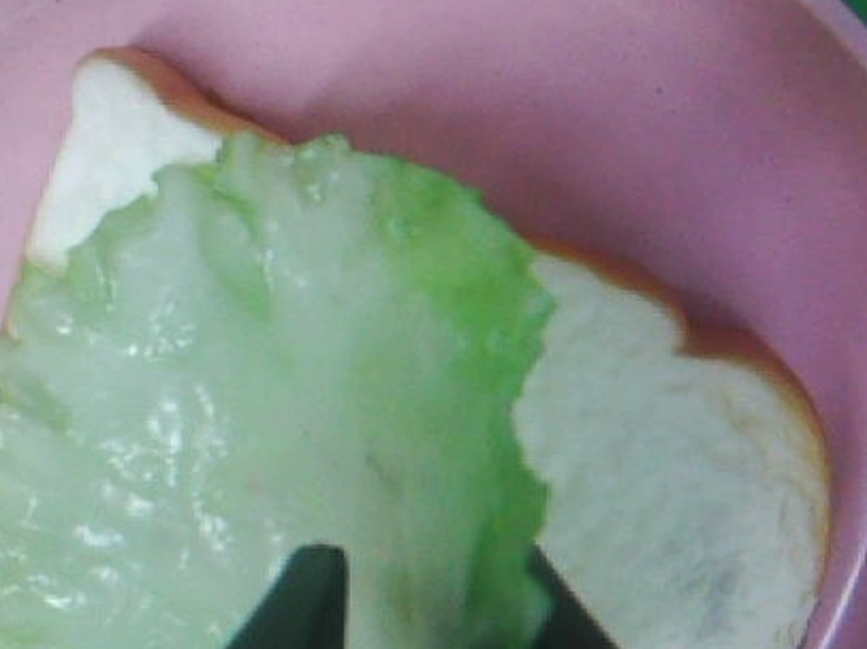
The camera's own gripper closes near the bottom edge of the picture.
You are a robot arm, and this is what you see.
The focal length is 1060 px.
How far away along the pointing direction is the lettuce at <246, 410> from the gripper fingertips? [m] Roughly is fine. Close to 0.01 m.
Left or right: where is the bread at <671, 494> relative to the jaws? That's right.
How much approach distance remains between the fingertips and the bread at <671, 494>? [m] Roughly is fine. I'd say 0.03 m.
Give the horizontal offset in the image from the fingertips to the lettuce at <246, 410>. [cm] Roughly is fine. Best guess: 2 cm to the left.
